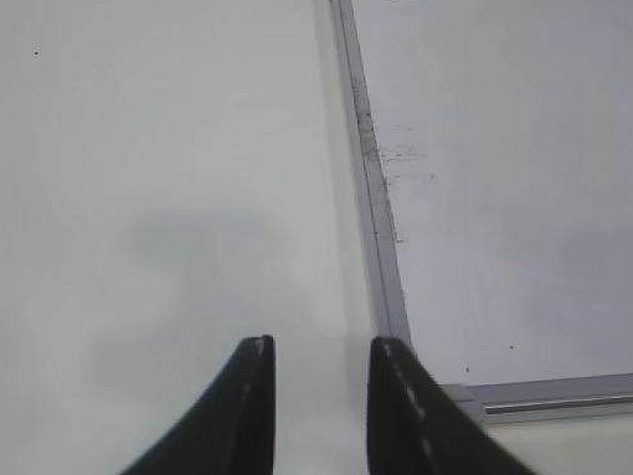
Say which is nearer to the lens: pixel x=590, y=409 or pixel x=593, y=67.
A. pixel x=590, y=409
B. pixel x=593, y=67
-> A.
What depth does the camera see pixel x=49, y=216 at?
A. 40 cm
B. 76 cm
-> A.
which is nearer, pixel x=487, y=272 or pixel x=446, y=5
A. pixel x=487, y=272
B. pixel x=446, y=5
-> A.
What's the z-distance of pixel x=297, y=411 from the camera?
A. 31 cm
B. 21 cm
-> A.
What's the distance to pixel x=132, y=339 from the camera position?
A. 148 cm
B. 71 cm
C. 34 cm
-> C.
